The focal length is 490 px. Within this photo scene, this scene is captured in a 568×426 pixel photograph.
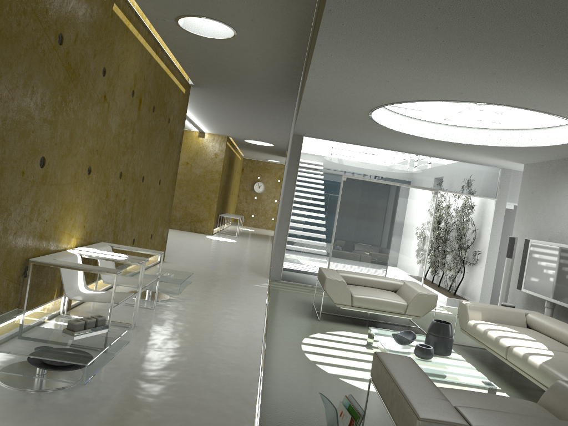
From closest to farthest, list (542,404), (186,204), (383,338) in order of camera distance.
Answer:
(542,404) → (383,338) → (186,204)

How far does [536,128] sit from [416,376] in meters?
5.01

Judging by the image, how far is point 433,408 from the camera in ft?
7.66

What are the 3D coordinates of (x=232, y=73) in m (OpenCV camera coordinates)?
(-0.81, -2.18, 7.68)

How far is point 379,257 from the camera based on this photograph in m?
9.05

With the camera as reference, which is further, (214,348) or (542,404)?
(214,348)

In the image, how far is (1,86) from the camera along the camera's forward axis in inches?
128

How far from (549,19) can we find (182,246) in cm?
1014

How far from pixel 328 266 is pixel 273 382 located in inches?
204

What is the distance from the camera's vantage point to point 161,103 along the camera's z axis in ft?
23.9

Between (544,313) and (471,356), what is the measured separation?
1609mm

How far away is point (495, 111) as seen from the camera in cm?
614

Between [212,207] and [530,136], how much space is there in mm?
11127

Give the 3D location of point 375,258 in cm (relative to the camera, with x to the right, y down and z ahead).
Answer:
(168, 83, 904)

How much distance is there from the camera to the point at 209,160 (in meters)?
16.1

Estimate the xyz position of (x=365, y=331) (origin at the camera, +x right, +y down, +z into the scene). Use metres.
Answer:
(1.02, 1.48, 6.14)

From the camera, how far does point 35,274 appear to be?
4162 mm

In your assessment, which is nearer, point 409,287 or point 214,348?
point 214,348

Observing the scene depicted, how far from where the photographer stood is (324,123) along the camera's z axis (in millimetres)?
7363

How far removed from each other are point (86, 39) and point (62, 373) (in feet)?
9.64

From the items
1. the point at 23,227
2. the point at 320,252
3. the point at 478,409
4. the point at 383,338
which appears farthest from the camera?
the point at 320,252

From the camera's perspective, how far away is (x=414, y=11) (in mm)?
2978
